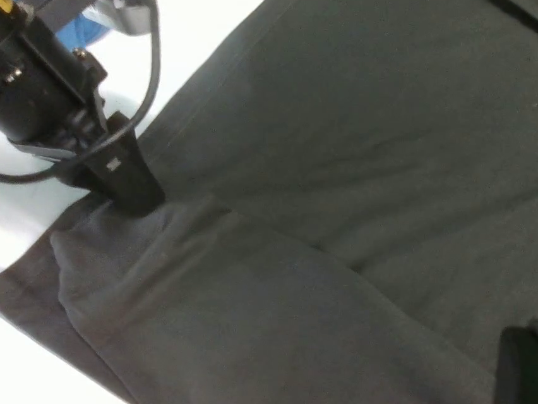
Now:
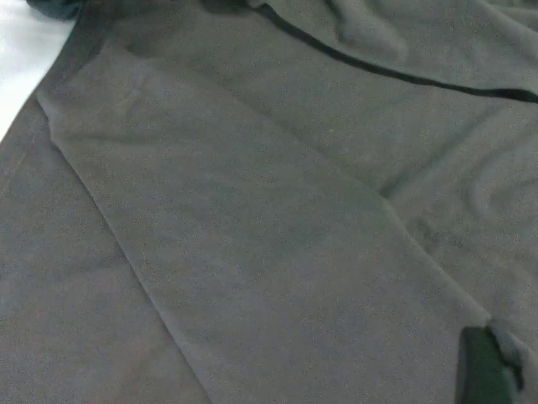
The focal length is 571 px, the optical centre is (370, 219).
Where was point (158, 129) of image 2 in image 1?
[358, 76]
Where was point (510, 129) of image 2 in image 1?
out of view
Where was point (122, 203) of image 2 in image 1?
[316, 137]
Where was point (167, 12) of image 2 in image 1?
out of view
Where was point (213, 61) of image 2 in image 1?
[420, 22]
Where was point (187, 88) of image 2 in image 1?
[392, 44]
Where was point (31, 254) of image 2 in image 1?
[224, 168]
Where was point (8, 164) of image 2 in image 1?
[212, 84]
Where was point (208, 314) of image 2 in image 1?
[389, 256]
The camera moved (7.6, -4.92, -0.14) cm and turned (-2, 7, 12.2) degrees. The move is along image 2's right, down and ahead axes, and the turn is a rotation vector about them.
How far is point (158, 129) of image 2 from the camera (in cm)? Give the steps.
Match in image 1: (358, 76)
Lens distortion: small
With the camera's turn undone = (358, 76) rotated by (2, -7, -12.2) degrees = (255, 66)
Shift in x = 255 - 158 = 97 px
Pixels from centre = 255 - 370 = -115 px
Depth = (focal length · move right - pixels from centre · move ahead) / shift = (571 · 7.6 - (-115) · (-0.14)) / 97 = (4339.6 - 16.1) / 97 = 4323.5 / 97 = 44.6 cm
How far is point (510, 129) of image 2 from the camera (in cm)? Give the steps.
Match in image 1: out of view, so can't triangulate
Estimated depth ≈ 40.3 cm
